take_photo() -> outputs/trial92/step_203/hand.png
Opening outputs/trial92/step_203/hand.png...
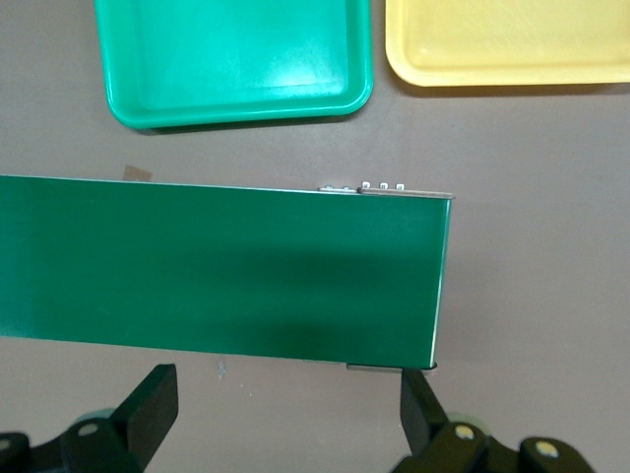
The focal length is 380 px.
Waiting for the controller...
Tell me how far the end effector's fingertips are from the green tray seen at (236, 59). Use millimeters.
320

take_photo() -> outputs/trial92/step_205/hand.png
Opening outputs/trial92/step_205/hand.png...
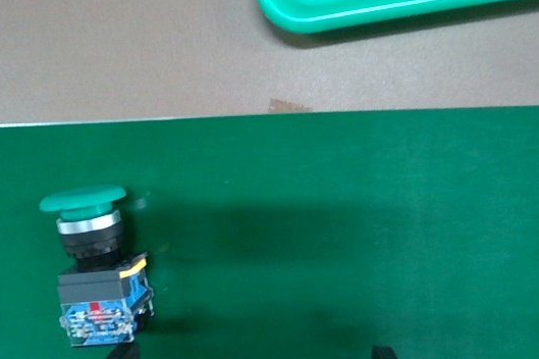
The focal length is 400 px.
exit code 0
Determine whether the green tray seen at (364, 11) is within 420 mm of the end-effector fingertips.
yes

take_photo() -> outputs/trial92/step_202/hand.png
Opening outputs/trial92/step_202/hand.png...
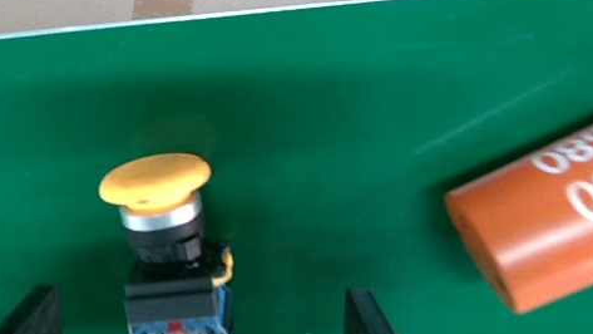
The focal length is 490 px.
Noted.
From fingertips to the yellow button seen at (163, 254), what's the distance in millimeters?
21

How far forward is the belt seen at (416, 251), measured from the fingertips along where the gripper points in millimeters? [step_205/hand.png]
38

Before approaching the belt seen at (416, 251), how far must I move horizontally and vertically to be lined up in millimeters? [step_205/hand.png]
77 to the right, 36 up

